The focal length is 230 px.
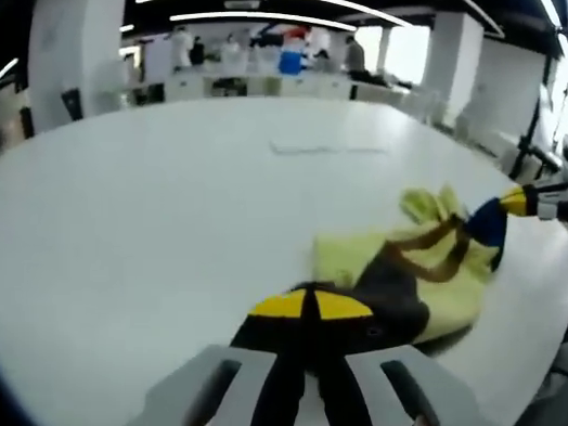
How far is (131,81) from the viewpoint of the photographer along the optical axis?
1.672 meters

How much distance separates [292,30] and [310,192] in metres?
6.397

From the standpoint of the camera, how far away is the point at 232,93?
165.11 inches

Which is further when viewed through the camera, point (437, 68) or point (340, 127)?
point (437, 68)

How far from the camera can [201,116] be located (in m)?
0.657

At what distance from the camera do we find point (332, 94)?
2.213 m

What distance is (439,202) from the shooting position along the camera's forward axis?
0.911 ft

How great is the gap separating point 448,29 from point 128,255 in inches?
198.99

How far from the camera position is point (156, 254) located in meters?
0.236

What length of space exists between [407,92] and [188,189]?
2.807 m

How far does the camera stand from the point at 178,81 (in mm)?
1773

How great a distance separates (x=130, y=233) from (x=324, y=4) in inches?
256.81

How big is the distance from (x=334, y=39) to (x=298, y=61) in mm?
4190

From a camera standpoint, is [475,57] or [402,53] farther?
[402,53]

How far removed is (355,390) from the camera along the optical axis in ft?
0.155

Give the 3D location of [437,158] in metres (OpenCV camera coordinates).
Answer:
(0.425, -0.146, 0.526)

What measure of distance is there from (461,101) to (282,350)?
15.575 feet

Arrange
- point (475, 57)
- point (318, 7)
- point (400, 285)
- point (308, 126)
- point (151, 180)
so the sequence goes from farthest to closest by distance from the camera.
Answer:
point (318, 7) > point (475, 57) > point (308, 126) > point (151, 180) > point (400, 285)

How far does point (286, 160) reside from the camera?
0.435 m

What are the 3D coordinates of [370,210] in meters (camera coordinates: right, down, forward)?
(0.126, -0.002, 0.322)

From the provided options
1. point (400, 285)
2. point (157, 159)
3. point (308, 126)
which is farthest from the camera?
point (308, 126)

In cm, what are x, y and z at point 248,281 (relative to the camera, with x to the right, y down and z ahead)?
(-3.6, 6.8, 22.2)

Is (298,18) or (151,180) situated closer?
(151,180)
